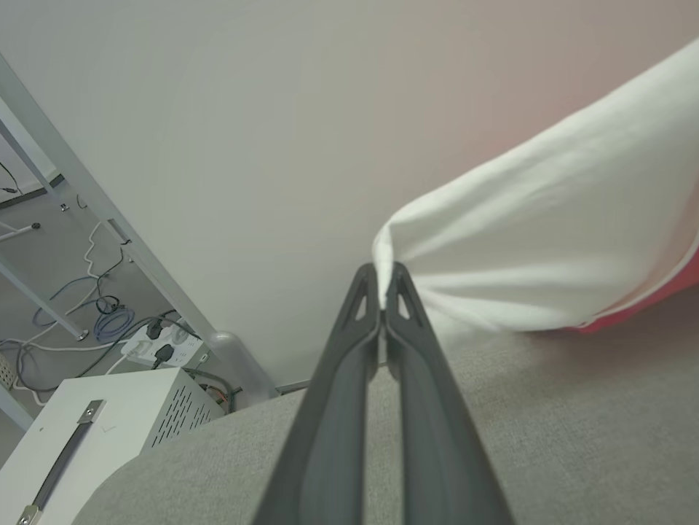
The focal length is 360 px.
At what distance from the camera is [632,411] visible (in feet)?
0.645

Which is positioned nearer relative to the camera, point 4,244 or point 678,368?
point 678,368

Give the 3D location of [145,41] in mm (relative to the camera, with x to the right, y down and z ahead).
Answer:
(-168, -181, 286)

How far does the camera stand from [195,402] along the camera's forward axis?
2.113 feet

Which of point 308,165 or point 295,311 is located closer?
point 308,165

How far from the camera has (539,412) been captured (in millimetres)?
214

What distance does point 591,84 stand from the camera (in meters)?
0.317

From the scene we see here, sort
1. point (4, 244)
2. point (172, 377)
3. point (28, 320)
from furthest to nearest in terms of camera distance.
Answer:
point (4, 244) → point (28, 320) → point (172, 377)

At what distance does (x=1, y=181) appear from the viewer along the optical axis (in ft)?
7.305

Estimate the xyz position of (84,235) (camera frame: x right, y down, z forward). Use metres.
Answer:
(-1.223, -0.124, 1.666)

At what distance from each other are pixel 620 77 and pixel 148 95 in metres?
0.438

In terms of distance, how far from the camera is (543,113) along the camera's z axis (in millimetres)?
334

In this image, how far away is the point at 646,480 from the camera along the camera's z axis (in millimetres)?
168

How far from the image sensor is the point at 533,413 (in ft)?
0.704

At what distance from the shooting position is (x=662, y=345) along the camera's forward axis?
22.4cm

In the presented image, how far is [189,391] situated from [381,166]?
0.528m

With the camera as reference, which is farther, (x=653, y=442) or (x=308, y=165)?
(x=308, y=165)

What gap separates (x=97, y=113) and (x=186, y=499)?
32.8 centimetres

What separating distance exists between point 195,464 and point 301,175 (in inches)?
10.55

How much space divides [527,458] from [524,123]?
0.299 metres

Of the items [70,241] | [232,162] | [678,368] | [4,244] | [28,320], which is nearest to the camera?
[678,368]

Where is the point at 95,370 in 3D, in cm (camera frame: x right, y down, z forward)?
(-64.6, 27.3, 92.3)

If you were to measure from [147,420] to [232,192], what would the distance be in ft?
1.315
